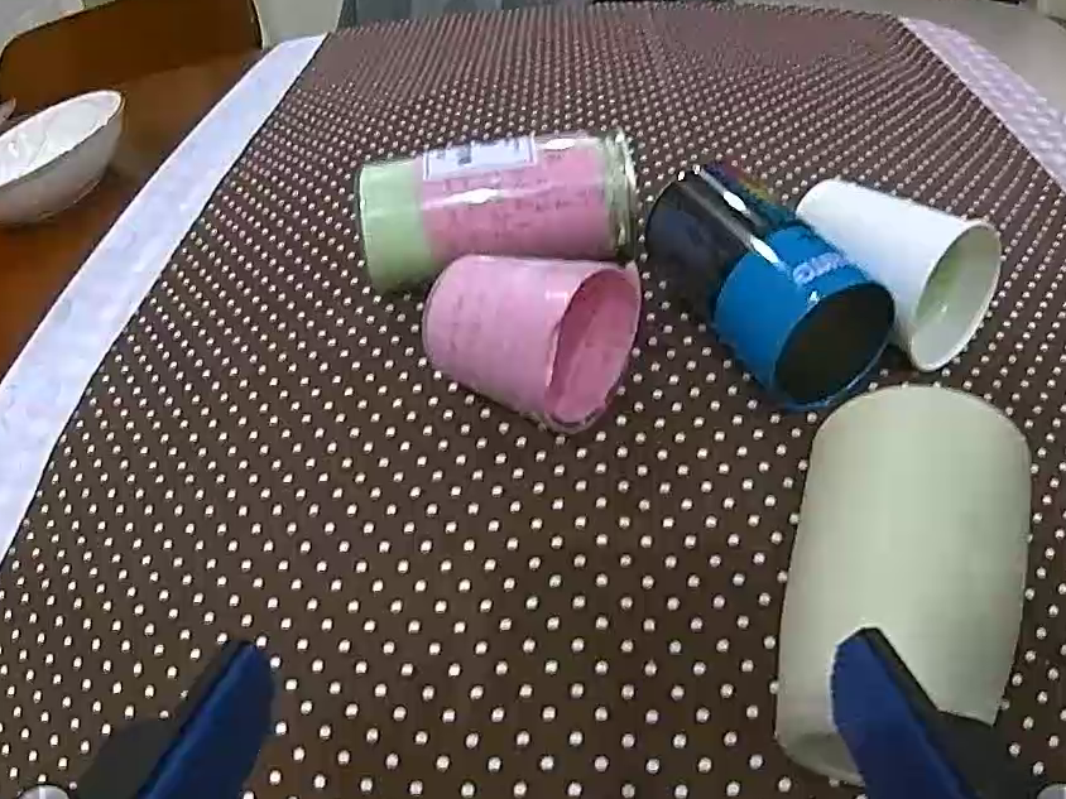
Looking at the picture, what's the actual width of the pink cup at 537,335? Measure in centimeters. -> approx. 6.1 centimeters
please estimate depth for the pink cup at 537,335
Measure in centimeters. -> approx. 28.6 centimeters
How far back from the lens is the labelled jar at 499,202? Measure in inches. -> approx. 13.7 inches
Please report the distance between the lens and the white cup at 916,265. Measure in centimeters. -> approx. 29.0 centimeters
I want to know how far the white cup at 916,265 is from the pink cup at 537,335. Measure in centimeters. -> approx. 15.9 centimeters
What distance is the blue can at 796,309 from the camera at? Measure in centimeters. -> approx. 27.9 centimeters
